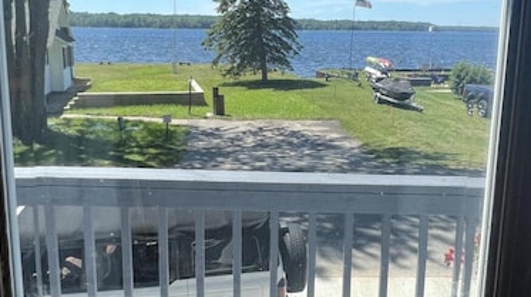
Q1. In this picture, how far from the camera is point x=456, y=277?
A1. ~3.28m

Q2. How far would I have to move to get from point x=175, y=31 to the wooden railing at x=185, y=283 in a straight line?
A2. ~1.31m

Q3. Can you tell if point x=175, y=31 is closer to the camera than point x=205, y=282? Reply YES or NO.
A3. YES

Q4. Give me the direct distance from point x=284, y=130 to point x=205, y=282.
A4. ~0.96m

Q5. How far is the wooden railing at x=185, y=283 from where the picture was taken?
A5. ~3.56m

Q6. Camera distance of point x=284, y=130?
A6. ~3.21m

